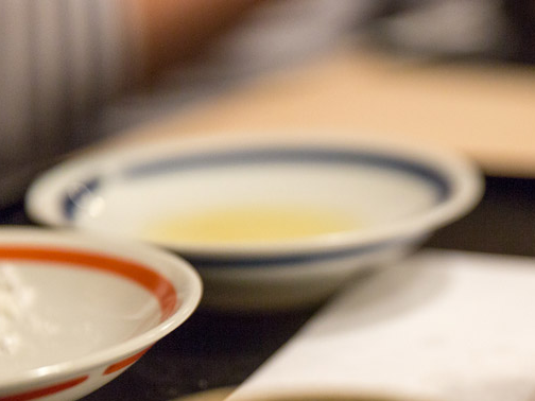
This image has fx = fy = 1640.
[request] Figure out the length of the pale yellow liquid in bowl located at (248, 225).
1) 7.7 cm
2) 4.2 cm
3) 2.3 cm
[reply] 1
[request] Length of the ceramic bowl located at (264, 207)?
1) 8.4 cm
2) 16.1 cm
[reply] 2
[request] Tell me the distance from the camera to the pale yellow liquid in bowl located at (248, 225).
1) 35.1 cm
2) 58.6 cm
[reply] 2
